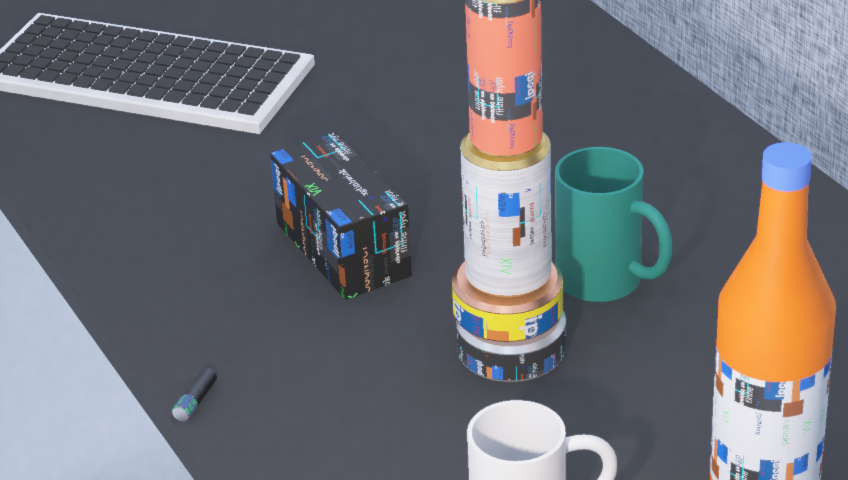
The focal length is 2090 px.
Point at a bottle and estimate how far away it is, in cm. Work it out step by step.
Location: (774, 339)
Endpoints: (718, 309), (834, 315)
Apparent size = √((834 - 718)² + (315 - 309)²) = 116 px
Physical size ≈ 7.4 cm
Depth = focal length × physical size / apparent size = 2090 × 7.4 / 116 = 133.3 cm
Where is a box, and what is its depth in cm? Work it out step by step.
Location: (341, 215)
Endpoints: (284, 149), (400, 279)
Apparent size = √((400 - 284)² + (279 - 149)²) = 174 px
Physical size ≈ 15.1 cm
Depth = focal length × physical size / apparent size = 2090 × 15.1 / 174 = 181.4 cm
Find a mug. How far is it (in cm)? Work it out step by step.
Location: (604, 224)
Endpoints: (613, 148), (613, 299)
Apparent size = 299 - 148 = 151 px
Physical size ≈ 12.2 cm
Depth = focal length × physical size / apparent size = 2090 × 12.2 / 151 = 168.9 cm
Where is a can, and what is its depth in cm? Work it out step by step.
Location: (507, 219)
Endpoints: (463, 214), (550, 213)
Apparent size = √((550 - 463)² + (214 - 213)²) = 87 px
Physical size ≈ 6.5 cm
Depth = focal length × physical size / apparent size = 2090 × 6.5 / 87 = 156.1 cm
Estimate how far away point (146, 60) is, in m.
2.000
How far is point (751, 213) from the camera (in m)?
1.778
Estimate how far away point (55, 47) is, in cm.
202.9
